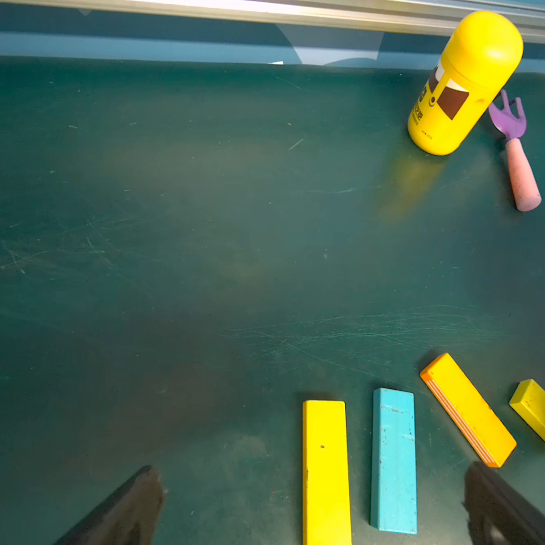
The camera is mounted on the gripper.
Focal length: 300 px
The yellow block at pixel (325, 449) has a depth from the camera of 20.9 centimetres.
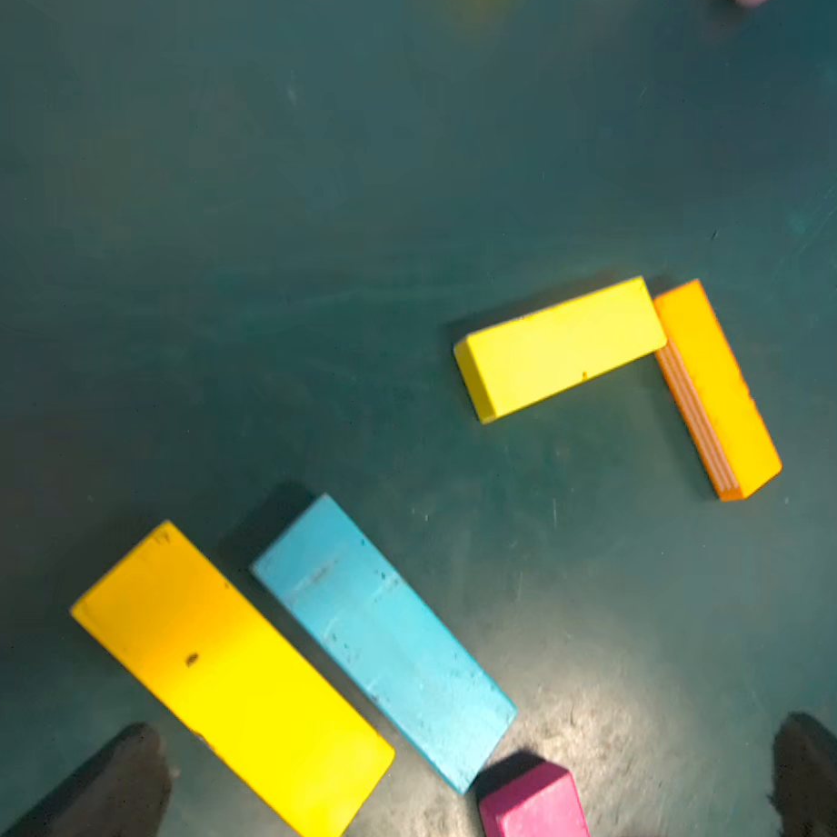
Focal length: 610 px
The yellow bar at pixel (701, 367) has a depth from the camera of 24.9 centimetres.
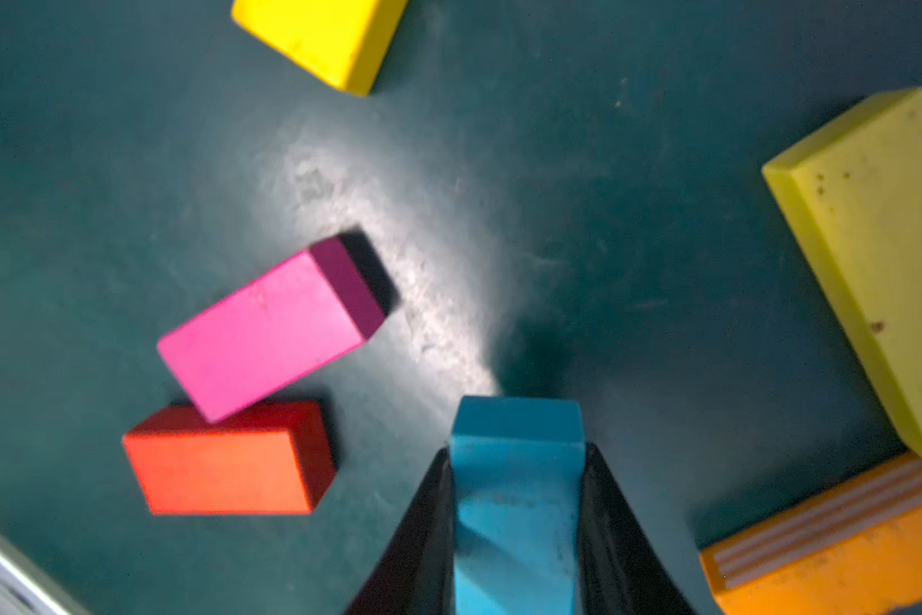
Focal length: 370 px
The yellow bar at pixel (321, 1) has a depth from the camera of 8.4 centimetres.
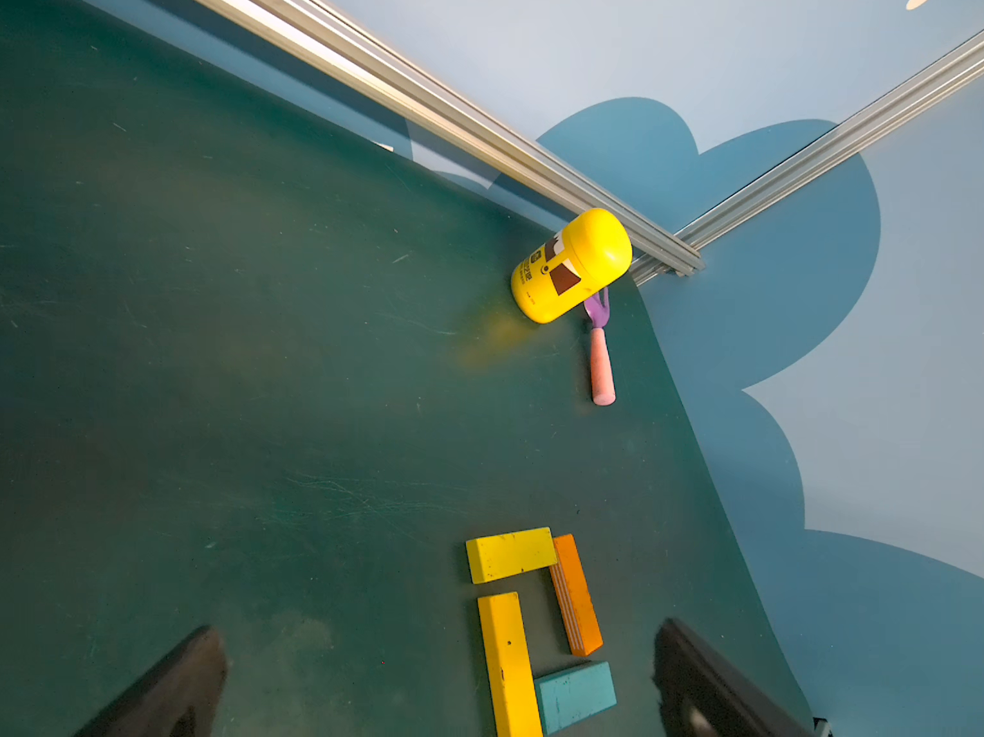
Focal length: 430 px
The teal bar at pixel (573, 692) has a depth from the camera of 31.7 centimetres.
